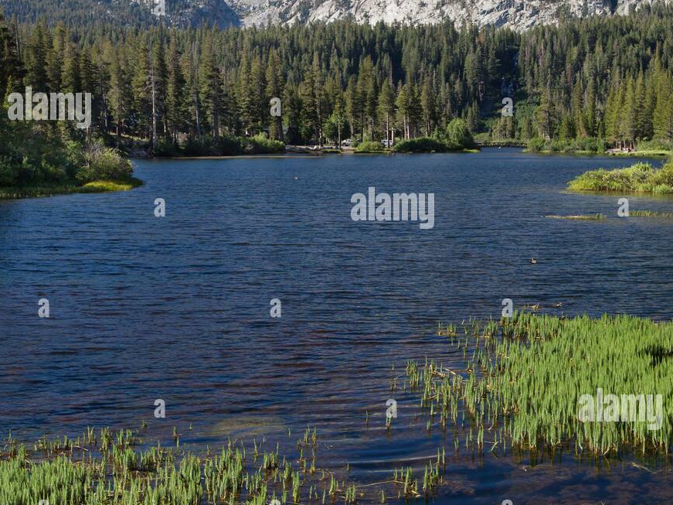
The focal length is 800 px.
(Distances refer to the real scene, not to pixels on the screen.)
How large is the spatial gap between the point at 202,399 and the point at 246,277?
16518 mm

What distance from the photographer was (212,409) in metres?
17.5

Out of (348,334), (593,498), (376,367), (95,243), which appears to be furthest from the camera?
(95,243)

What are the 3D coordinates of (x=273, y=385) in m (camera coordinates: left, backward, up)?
(1.48, -19.26, -3.16)

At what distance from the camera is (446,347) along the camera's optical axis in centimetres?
2241

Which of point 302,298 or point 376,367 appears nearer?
point 376,367

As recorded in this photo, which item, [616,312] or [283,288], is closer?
[616,312]

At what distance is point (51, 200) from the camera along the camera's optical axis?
67.0 metres

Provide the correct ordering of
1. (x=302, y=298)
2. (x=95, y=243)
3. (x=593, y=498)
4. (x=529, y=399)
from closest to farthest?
(x=593, y=498) < (x=529, y=399) < (x=302, y=298) < (x=95, y=243)

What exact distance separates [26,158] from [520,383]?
219ft

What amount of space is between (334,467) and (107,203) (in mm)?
55407

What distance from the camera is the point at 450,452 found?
14.7 meters

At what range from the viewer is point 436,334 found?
24.0 meters

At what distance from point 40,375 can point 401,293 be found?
14.1 meters

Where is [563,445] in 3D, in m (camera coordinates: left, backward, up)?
(-4.18, -14.55, -3.54)

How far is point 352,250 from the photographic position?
42.0 metres

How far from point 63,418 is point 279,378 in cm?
509

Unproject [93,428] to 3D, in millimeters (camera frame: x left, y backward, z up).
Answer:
(4817, -16359, -3483)

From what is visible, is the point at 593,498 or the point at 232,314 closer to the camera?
the point at 593,498

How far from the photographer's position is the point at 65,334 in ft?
80.6

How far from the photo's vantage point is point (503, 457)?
14.3 m

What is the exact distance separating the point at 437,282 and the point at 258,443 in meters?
18.3

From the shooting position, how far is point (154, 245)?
142 ft
